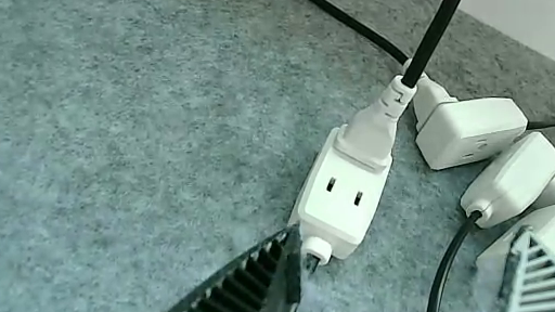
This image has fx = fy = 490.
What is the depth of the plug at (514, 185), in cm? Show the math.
Actual size ≈ 2.5 cm
Edge pixels: (492, 162), (532, 203)
Apparent size = √((532 − 492)² + (203 − 162)²) = 57 px
Distance from the camera = focal length × actual size ÷ apparent size = 490 × 2.5 ÷ 57 = 21.5 cm
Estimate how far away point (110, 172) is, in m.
0.183
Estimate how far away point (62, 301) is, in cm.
15.5
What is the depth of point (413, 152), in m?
0.242
